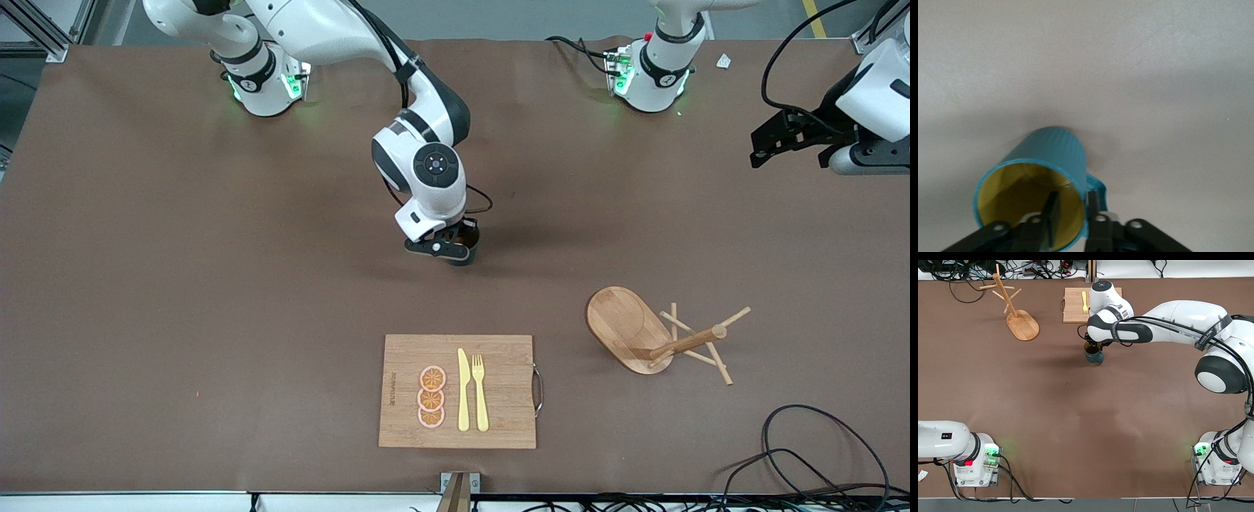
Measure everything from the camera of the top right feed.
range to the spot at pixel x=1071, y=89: 22.3 cm
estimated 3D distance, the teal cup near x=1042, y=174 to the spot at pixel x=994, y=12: 17.7 cm
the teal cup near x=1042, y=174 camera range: 23.4 cm
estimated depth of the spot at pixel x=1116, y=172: 24.3 cm
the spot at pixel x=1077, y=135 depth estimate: 23.5 cm
